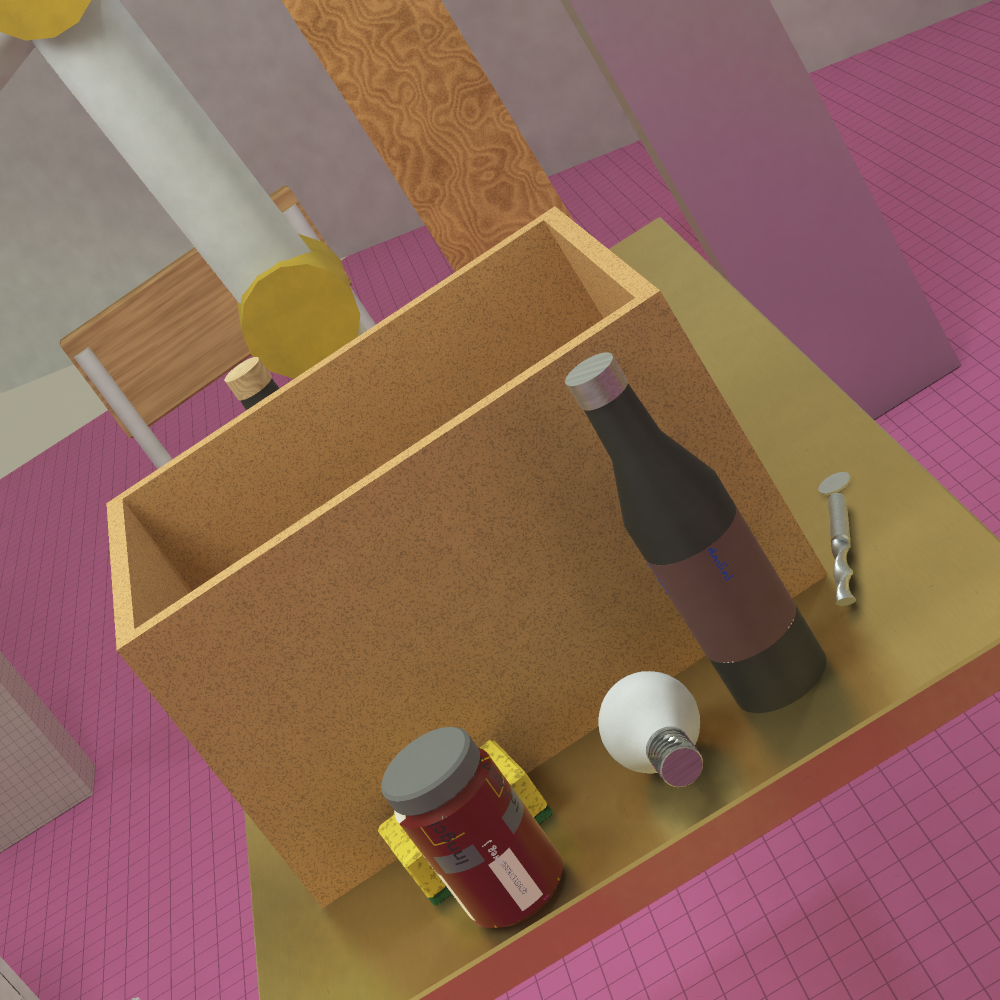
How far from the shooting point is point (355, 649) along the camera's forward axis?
3.813ft

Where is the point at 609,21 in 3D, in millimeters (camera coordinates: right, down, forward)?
(164, -715, 2894)

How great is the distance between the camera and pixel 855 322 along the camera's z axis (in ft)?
10.28

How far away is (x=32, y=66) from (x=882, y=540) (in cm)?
504.6

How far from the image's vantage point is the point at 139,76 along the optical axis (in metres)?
1.57

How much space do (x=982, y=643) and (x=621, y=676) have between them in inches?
9.32

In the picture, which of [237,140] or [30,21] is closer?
[30,21]

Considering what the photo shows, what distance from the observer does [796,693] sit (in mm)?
1120

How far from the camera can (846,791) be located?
2.46m

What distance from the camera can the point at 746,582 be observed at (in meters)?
1.09

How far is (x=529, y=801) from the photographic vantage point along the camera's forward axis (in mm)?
1153

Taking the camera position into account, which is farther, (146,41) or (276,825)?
(146,41)

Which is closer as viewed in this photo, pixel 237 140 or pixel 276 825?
pixel 276 825

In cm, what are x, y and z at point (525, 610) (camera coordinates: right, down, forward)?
(1.5, 6.7, 117.8)

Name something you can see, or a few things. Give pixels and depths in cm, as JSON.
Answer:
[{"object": "bulb", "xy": [653, 727], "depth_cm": 109.5}, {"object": "jar", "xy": [472, 828], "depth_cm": 105.7}]

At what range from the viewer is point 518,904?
1079 mm

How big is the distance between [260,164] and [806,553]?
469.2 cm

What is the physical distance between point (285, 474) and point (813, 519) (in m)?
0.37
